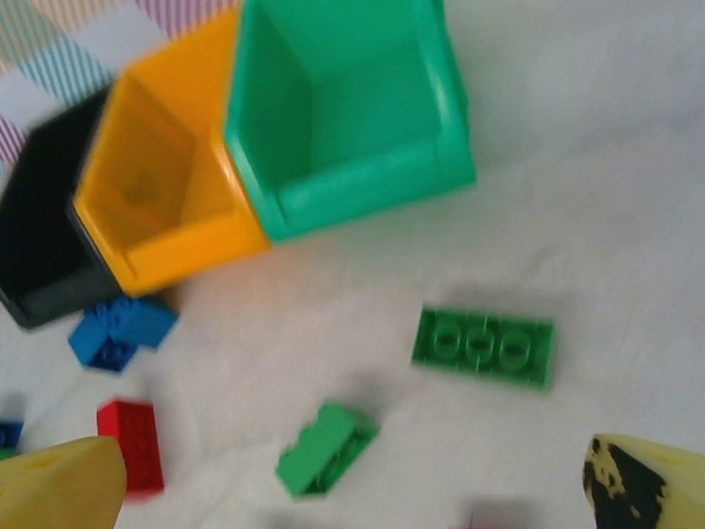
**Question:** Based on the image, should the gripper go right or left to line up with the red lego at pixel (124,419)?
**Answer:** left

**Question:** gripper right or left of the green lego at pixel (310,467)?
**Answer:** right

